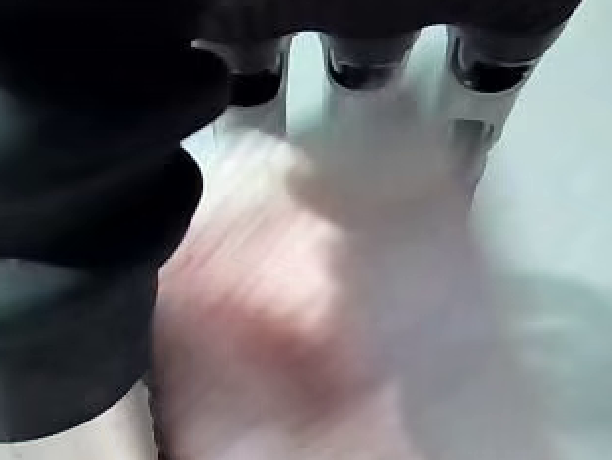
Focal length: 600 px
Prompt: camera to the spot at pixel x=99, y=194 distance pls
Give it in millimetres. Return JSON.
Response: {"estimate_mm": 55}

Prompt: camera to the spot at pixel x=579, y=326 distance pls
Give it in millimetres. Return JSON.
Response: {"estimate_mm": 207}

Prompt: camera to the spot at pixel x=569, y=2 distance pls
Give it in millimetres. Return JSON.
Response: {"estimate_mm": 103}

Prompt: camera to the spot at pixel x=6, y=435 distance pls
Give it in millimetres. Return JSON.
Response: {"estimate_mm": 64}

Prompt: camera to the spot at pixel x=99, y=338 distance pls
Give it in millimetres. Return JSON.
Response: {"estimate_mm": 64}

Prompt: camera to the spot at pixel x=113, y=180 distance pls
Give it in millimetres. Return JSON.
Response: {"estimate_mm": 56}

